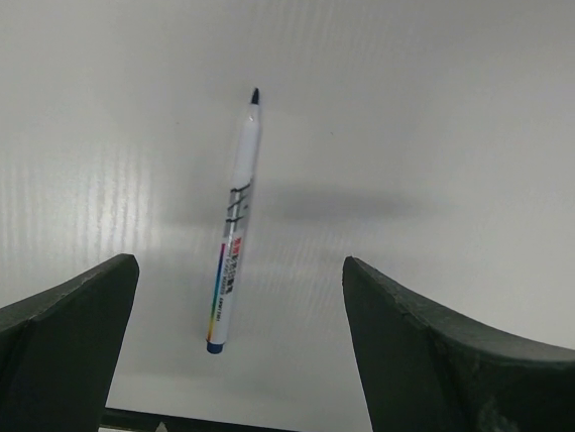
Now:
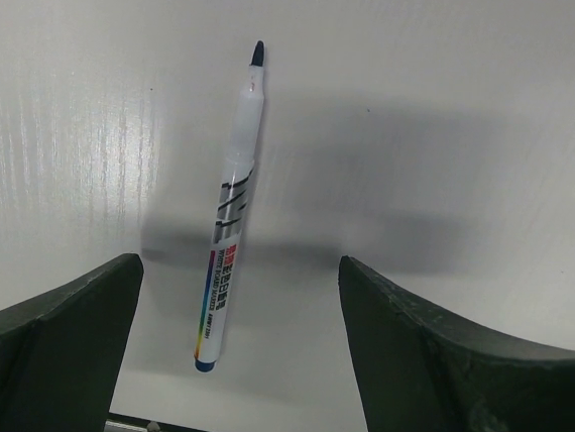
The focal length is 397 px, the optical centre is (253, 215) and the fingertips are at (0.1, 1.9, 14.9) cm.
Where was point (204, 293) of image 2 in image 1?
[216, 280]
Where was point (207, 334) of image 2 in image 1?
[218, 317]
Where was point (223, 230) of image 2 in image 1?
[231, 225]
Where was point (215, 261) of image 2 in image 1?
[225, 251]
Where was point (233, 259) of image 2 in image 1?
[239, 251]
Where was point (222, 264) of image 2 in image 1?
[230, 254]
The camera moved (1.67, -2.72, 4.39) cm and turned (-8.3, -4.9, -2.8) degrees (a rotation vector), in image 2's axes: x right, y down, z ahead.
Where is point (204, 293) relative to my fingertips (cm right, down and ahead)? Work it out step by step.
In image 1: (216, 280)
Lens distortion: small
Without the rotation = (216, 280) rotated by (8.3, 4.9, 2.8) degrees = (249, 221)
Shift in y = 221 − 293 = -72 px
Pixels from centre = 221 − 215 = 6 px
Depth = (focal length × move down − pixels from centre × move ahead) ÷ shift = (397 × (-2.72) − 6 × 4.39) ÷ (-72) = (-1079.84 − 26.34) ÷ (-72) = -1106.18 ÷ (-72) = 15.4 cm
Right of the camera = (x − centre x) × depth ÷ focal length = (204 − 253) × 15.4 ÷ 397 = -1.9 cm
Down from the camera = (y − centre y) × depth ÷ focal length = (293 − 215) × 15.4 ÷ 397 = 3.0 cm
From the fingertips = (right, down, depth) − fingertips = (-1.9, 3.0, 15.4) − (0.1, 1.9, 14.9) = (-2.0, 1.1, 0.5) cm
Is that point where the fingertips would close? maybe
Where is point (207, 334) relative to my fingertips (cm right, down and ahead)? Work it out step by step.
In image 1: (218, 317)
Lens distortion: small
Without the rotation = (218, 317) rotated by (8.3, 4.9, 2.8) degrees = (249, 256)
Shift in y = 256 − 334 = -78 px
Pixels from centre = 256 − 215 = 41 px
Depth = (focal length × move down − pixels from centre × move ahead) ÷ shift = (397 × (-2.72) − 41 × 4.39) ÷ (-78) = (-1079.84 − 179.99) ÷ (-78) = -1259.83 ÷ (-78) = 16.2 cm
Right of the camera = (x − centre x) × depth ÷ focal length = (207 − 253) × 16.2 ÷ 397 = -1.9 cm
Down from the camera = (y − centre y) × depth ÷ focal length = (334 − 215) × 16.2 ÷ 397 = 4.9 cm
From the fingertips = (right, down, depth) − fingertips = (-1.9, 4.9, 16.2) − (0.1, 1.9, 14.9) = (-2.0, 3.0, 1.3) cm
Is that point where the fingertips would close? no
